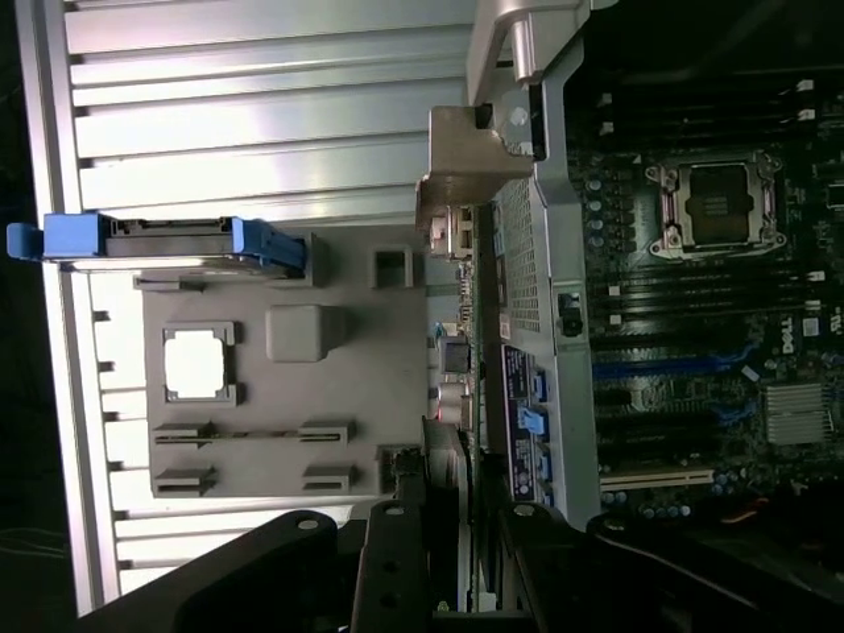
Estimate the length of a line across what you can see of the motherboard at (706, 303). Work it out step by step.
Physical size ≈ 31.4 cm
Edge pixels: (706, 85), (706, 511)
Size in pixels = 511 − 85 = 426 px
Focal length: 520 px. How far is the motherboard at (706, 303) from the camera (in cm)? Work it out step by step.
Depth = focal length × physical size / size in pixels = 520 × 31.4 / 426 = 38.3 cm
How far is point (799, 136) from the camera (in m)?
0.379
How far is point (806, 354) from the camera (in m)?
0.386
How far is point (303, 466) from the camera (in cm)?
40.0
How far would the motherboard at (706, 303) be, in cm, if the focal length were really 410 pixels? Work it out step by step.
Depth = focal length × physical size / size in pixels = 410 × 31.4 / 426 = 30.2 cm
